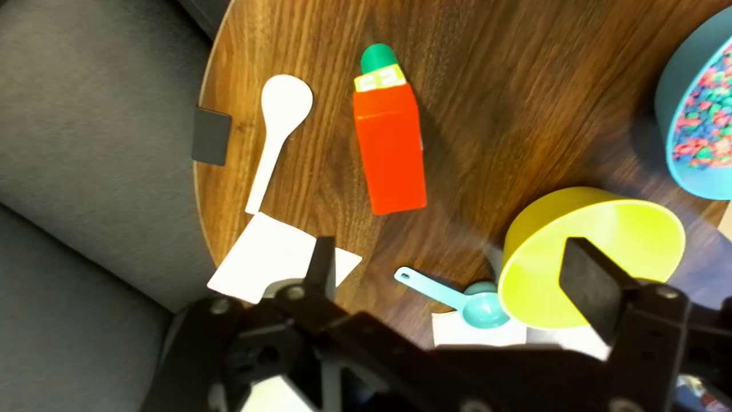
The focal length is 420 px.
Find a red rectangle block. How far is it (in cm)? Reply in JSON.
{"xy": [385, 106], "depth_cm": 20.1}
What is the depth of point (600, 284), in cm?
13.3
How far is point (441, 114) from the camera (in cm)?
35.9
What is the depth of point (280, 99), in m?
0.327
